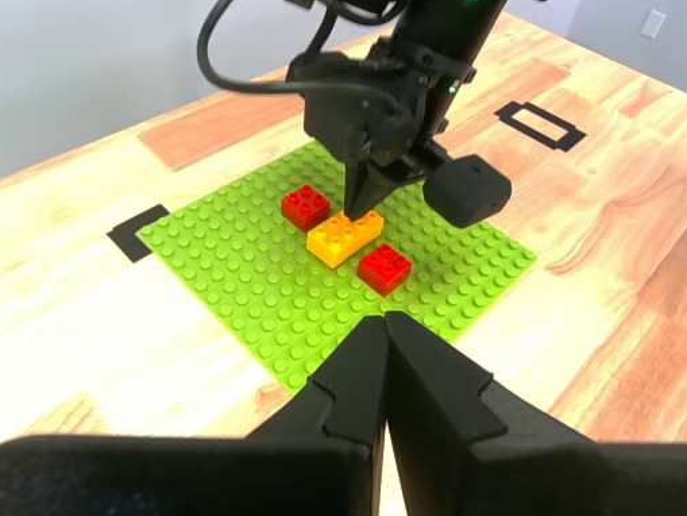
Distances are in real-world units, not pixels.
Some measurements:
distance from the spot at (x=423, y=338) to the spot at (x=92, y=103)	1159 millimetres
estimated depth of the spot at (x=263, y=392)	370 millimetres
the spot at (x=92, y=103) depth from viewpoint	1066 millimetres
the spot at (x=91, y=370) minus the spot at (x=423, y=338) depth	274 millimetres
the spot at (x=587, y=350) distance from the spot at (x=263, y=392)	254 millimetres
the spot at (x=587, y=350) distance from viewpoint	422 millimetres
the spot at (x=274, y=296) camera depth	420 millimetres
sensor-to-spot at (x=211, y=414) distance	355 millimetres
